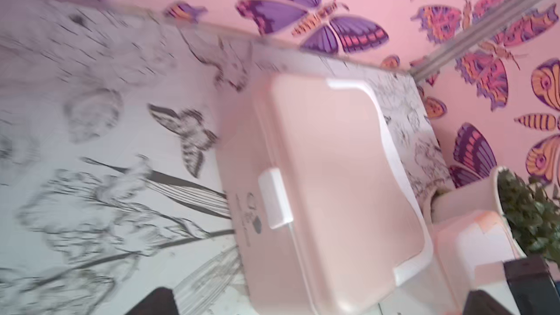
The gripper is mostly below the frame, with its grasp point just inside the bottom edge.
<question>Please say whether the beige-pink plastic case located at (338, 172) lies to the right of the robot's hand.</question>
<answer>Yep.</answer>
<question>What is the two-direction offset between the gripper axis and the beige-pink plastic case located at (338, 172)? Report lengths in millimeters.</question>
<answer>16mm to the right, 66mm down.</answer>
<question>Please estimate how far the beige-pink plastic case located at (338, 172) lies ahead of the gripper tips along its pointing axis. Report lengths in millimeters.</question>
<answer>177mm.</answer>
